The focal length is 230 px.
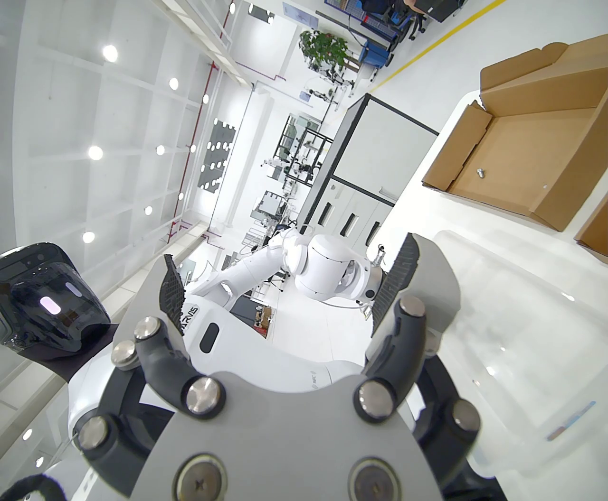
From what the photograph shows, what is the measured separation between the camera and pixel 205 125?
17.552 ft

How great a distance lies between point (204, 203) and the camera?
20.006 feet

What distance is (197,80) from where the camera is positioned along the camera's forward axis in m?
4.685

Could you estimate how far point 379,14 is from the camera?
384.1 cm

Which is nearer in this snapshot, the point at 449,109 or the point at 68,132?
the point at 449,109

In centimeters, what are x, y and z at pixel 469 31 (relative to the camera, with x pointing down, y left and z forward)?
(-211.7, -172.8, 197.8)

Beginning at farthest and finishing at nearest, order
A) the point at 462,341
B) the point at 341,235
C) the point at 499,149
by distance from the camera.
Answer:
the point at 341,235 → the point at 499,149 → the point at 462,341

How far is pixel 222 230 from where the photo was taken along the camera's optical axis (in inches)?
248.17

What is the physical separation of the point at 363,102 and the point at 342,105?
4976 mm

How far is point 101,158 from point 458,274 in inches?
179.82

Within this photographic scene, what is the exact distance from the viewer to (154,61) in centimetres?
346.4

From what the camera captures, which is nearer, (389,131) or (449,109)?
(389,131)

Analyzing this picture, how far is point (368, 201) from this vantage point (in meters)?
1.167

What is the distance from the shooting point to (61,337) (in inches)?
14.63

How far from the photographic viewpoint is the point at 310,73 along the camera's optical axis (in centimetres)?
504.9

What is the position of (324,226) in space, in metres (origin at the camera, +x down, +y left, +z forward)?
(-0.102, -0.152, 1.189)

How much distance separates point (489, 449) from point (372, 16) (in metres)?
5.963

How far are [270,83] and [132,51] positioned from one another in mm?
2992

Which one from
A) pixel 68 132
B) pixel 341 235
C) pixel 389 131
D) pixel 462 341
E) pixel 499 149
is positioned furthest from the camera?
pixel 68 132

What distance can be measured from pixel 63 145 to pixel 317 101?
15.692 ft

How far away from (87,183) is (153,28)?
100.47 inches

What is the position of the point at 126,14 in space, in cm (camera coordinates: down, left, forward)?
(-306.6, 219.9, 269.3)
